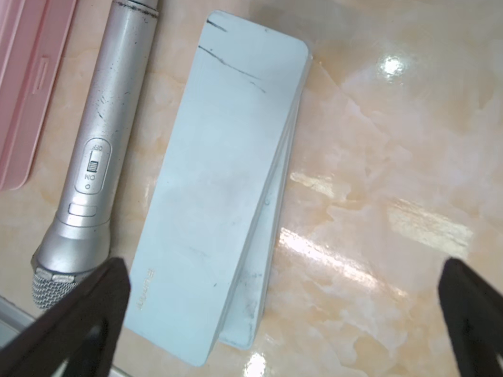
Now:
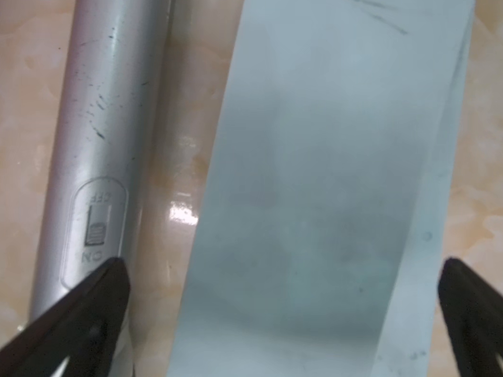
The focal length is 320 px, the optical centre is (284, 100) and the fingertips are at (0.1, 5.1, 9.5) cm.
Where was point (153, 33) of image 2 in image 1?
[134, 67]
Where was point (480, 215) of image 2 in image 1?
[325, 204]
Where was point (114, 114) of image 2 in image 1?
[108, 106]
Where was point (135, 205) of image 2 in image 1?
[117, 157]
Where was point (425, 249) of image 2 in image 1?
[265, 209]
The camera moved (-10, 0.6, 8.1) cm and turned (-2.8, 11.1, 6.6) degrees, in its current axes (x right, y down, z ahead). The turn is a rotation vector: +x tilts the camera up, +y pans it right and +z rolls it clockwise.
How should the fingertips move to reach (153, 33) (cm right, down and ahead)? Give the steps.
In image 1: (134, 67)
Lens distortion: small
Without the rotation = (134, 67) rotated by (2.8, -11.1, -6.6) degrees = (44, 70)
Parallax in x = 44 - 153 = -109 px
Pixels from centre = 44 - 284 = -240 px
Depth = (focal length * move right - pixels from centre * move ahead) / parallax = (320 * (-10) - (-240) * 8.1) / (-109) = (-3200 - (-1944)) / (-109) = -1256 / (-109) = 11.5 cm
Right of the camera ≈ -4.8 cm
Down from the camera ≈ -2.2 cm
From the fingertips = (right, down, depth) - fingertips = (-4.8, -2.2, 11.5) - (0.1, 5.1, 9.5) = (-4.9, -7.3, 2.0) cm
Between the fingers? no
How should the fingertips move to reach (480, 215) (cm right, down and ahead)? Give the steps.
In image 1: (325, 204)
Lens distortion: small
Without the rotation = (325, 204) rotated by (2.8, -11.1, -6.6) degrees = (273, 184)
Parallax in x = 273 - 480 = -207 px
Pixels from centre = 273 - 284 = -11 px
Depth = (focal length * move right - pixels from centre * move ahead) / parallax = (320 * (-10) - (-11) * 8.1) / (-207) = (-3200 - (-89.1)) / (-207) = -3110.9 / (-207) = 15.0 cm
Right of the camera ≈ 9.2 cm
Down from the camera ≈ 5.1 cm
From the fingertips = (right, down, depth) - fingertips = (9.2, 5.1, 15.0) - (0.1, 5.1, 9.5) = (9.1, 0.0, 5.5) cm
Between the fingers? no
